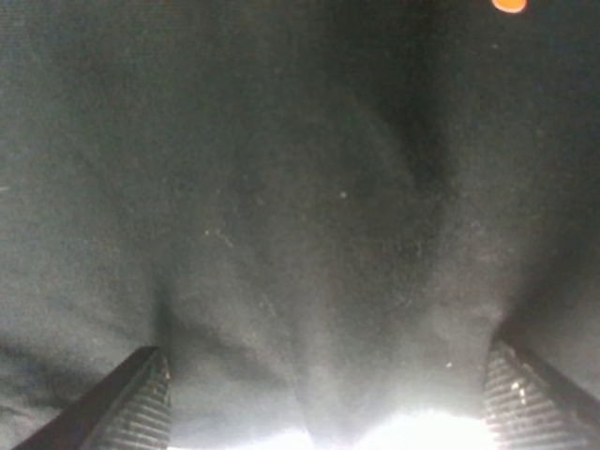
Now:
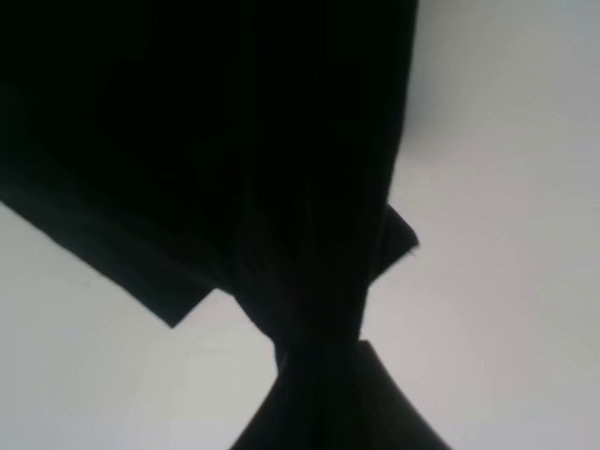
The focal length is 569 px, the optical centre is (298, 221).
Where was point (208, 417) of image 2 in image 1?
out of view
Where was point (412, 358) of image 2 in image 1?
out of view
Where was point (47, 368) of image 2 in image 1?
out of view
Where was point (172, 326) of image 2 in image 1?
out of view
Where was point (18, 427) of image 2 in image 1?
out of view
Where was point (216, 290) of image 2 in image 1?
out of view
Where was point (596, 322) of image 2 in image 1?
out of view
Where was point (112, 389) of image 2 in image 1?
out of view
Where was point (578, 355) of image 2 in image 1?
out of view
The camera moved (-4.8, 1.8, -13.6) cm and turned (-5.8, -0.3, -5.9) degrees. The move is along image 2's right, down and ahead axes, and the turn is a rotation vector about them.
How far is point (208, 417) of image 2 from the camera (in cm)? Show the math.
Match in image 1: out of view, so can't triangulate
Depth ≈ 34.1 cm
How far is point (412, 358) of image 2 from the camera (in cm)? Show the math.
Match in image 1: out of view, so can't triangulate
Depth ≈ 29.2 cm
